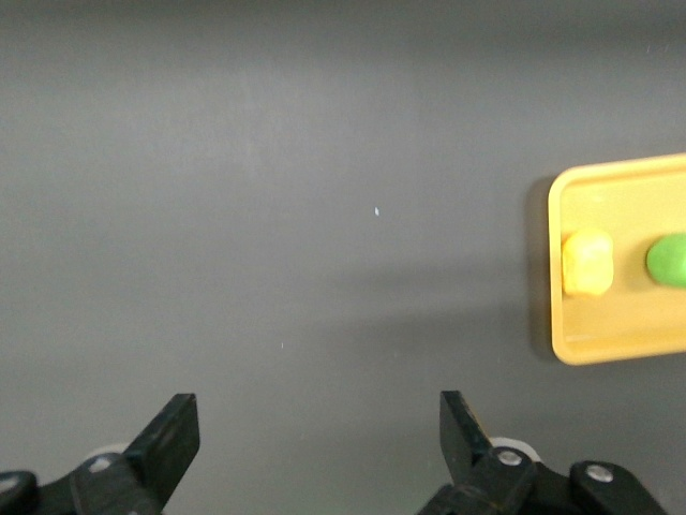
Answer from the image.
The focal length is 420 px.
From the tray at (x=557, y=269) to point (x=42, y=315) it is 69.1cm.
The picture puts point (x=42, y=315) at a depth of 56.1cm.
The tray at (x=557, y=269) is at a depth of 53.5cm.
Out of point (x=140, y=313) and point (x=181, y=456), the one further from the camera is point (x=140, y=313).
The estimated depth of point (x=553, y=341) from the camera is 55.5cm.
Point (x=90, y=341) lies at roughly 56.8cm from the camera.
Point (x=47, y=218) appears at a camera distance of 53.8cm.
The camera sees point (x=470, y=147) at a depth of 53.3cm.
